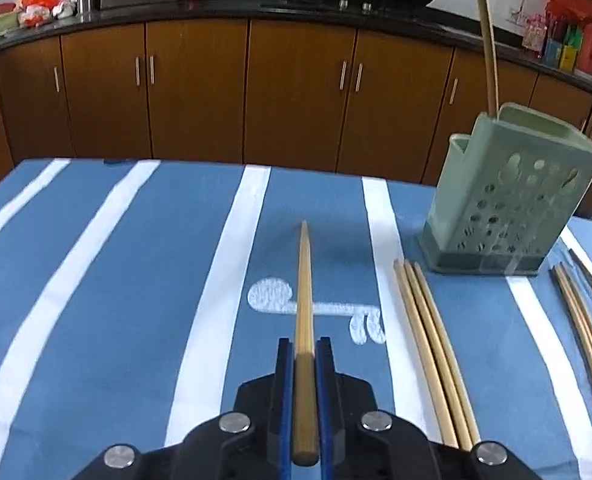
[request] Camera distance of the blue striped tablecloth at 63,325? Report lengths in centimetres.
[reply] 22.6 centimetres.
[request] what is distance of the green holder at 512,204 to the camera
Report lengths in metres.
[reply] 0.264 metres.
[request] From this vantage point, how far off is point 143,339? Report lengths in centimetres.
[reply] 22.9 centimetres.
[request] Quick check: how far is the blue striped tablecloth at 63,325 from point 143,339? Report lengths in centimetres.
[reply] 6.6 centimetres.
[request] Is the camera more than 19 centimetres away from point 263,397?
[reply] No.
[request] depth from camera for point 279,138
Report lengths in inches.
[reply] 56.5 inches.
